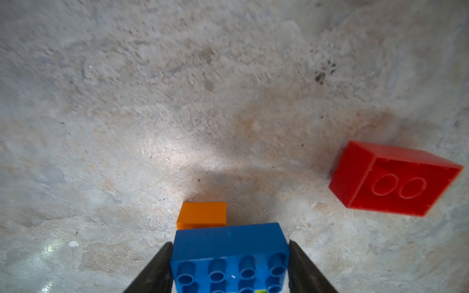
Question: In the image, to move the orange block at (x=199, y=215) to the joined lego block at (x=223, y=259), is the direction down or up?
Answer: Down

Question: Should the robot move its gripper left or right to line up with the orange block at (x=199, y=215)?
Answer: Left

